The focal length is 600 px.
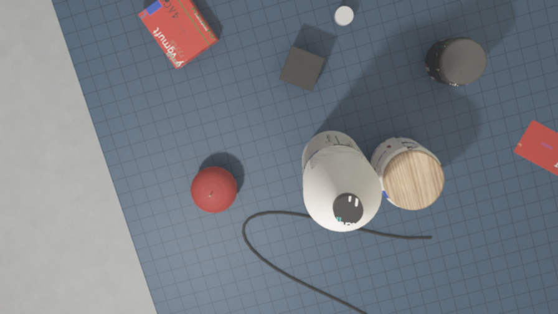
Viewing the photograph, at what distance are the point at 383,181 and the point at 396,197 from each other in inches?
1.06

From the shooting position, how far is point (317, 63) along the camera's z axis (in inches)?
32.83

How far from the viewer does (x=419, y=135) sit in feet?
2.938

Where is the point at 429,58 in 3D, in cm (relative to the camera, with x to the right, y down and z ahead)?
(21.1, -13.9, 84.6)

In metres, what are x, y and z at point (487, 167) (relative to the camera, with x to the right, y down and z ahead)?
(0.312, 0.016, 0.900)

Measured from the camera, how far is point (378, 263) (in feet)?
3.046

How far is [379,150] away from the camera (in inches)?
34.09

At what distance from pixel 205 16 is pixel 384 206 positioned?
0.389 m

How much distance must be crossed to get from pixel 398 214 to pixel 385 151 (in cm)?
13.1

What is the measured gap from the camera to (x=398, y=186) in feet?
2.562

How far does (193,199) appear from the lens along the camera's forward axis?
34.30 inches

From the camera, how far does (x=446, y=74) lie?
2.581 feet

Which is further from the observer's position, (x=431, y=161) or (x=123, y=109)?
(x=123, y=109)

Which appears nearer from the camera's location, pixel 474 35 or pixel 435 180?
pixel 435 180

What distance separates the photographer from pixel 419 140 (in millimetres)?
897

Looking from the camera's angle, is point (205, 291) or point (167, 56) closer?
point (167, 56)

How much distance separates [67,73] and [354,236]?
1106 millimetres
